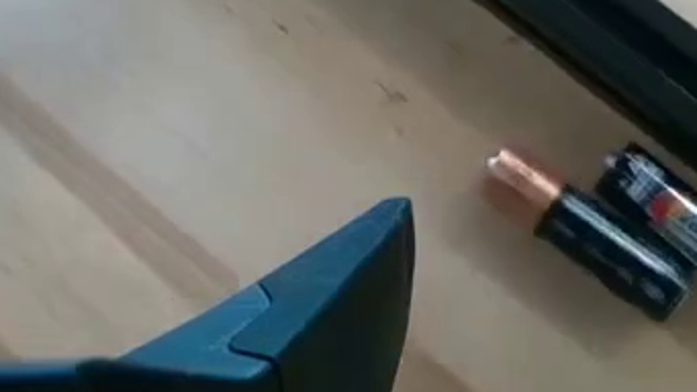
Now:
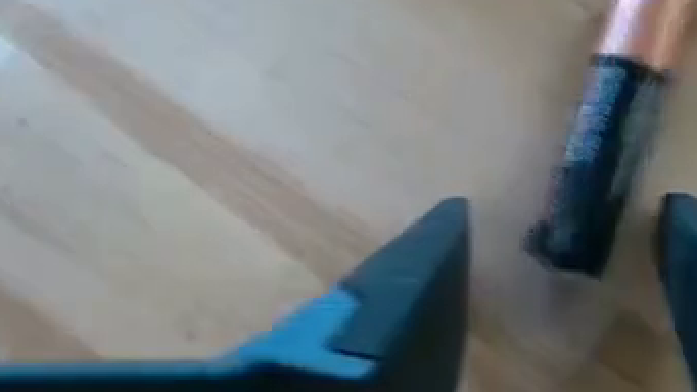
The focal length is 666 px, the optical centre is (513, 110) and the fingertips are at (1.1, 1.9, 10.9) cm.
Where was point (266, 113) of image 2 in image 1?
[141, 147]
